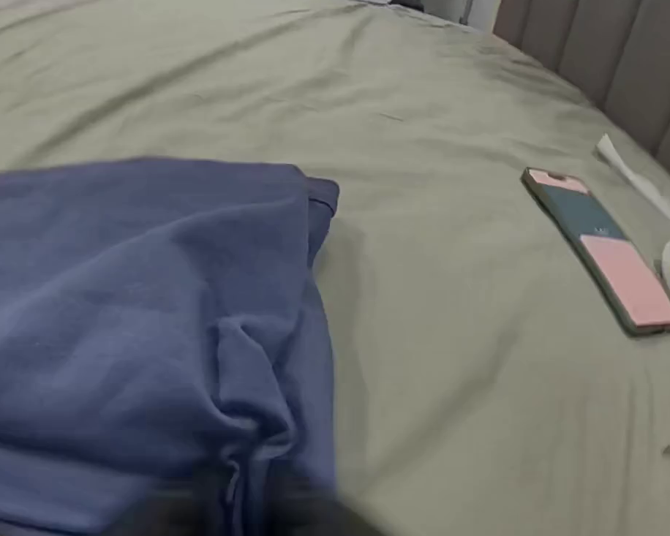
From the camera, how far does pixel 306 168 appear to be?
253 mm

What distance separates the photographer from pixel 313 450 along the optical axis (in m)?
0.11

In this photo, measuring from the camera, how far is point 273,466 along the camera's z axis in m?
0.10

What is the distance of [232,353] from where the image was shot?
11.3 cm

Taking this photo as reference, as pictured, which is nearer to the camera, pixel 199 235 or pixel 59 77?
pixel 199 235

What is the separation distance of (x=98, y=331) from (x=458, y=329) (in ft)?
0.49

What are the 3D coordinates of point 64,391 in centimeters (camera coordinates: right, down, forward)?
(-7.2, 3.4, 9.2)

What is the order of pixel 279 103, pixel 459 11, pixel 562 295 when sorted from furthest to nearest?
pixel 459 11 → pixel 279 103 → pixel 562 295

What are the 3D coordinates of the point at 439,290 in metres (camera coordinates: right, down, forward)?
(0.052, 0.011, 0.203)

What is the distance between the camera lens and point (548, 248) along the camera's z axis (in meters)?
0.26

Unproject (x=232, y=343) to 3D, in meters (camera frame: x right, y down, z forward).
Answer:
(-0.029, 0.022, 0.116)

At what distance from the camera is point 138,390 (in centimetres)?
9.6

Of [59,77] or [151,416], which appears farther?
[59,77]

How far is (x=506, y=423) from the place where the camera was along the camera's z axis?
0.16 m

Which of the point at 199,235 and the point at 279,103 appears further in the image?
the point at 279,103

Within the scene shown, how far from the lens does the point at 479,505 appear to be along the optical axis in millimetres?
130

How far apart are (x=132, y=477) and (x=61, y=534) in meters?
0.03

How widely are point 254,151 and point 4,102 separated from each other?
225 millimetres

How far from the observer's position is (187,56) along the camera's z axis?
36.9 cm

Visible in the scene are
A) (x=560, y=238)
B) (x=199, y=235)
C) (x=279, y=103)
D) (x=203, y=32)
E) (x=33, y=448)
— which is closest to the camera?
(x=33, y=448)

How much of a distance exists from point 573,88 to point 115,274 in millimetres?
880

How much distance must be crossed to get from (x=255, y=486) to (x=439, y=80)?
495mm

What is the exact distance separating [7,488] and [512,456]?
175mm
